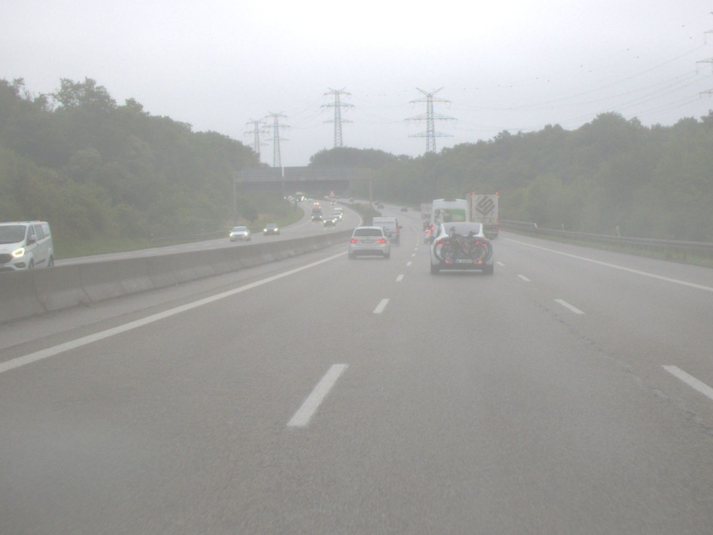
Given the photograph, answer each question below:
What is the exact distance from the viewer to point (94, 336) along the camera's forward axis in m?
24.5

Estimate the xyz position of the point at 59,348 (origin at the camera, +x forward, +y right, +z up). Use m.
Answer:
(22.00, -3.59, -0.97)

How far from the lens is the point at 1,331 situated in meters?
25.6

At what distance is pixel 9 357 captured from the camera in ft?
67.4

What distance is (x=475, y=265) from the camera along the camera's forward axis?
2051 inches

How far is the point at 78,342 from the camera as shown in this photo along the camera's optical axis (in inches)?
925

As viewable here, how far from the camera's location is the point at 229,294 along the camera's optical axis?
37623 millimetres

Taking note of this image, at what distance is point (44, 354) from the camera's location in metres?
21.1

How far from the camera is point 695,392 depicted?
1614cm

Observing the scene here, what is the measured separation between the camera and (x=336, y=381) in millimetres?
17485
